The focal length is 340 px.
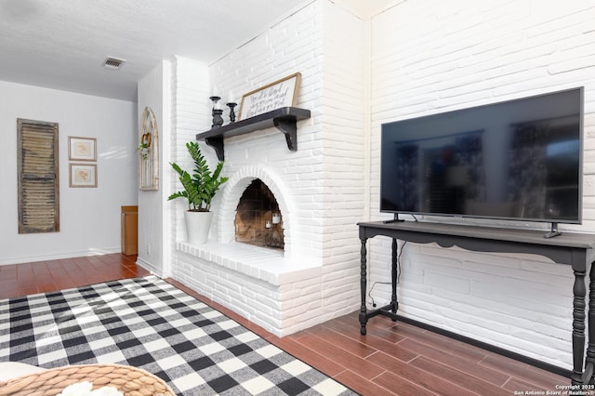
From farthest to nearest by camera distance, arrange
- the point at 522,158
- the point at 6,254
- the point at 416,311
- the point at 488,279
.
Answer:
the point at 6,254 > the point at 416,311 > the point at 488,279 > the point at 522,158

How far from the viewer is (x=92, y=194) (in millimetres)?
5285

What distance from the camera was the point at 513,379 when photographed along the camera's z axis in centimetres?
178

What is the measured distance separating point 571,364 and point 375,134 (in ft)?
6.29

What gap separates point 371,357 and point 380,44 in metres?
2.32

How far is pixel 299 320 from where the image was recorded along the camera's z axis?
7.99ft

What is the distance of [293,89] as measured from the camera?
9.07 ft

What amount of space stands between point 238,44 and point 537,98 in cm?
272

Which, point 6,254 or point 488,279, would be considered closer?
point 488,279

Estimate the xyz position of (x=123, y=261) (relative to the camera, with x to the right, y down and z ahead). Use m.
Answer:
(-2.41, 0.88, 4.72)

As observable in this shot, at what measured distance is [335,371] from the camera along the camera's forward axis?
187 cm

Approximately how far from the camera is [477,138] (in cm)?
193

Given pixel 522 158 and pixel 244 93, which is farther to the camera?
pixel 244 93

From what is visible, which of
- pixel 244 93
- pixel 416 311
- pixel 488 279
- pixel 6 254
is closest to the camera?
pixel 488 279

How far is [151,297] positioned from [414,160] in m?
2.56

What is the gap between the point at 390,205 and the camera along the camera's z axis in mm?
2383

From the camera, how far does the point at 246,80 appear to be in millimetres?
3396

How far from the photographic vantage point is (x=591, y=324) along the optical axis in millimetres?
1597

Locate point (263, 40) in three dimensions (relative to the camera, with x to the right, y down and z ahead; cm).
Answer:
(-31, -146, 316)

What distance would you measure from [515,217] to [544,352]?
32.2 inches

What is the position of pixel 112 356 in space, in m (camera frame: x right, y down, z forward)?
(-1.09, 0.93, 2.01)

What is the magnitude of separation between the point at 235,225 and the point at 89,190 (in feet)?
9.64

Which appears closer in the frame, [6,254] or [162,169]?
[162,169]
